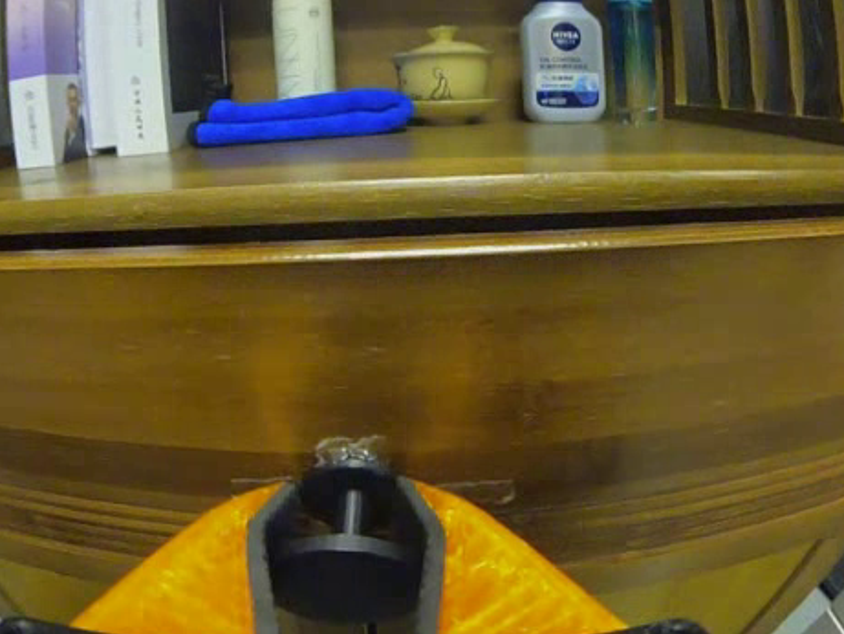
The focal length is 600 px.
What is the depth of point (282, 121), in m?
0.354
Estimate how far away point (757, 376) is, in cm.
13.2
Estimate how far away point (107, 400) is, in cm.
14.9
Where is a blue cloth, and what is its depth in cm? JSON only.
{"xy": [359, 109], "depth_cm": 36.4}
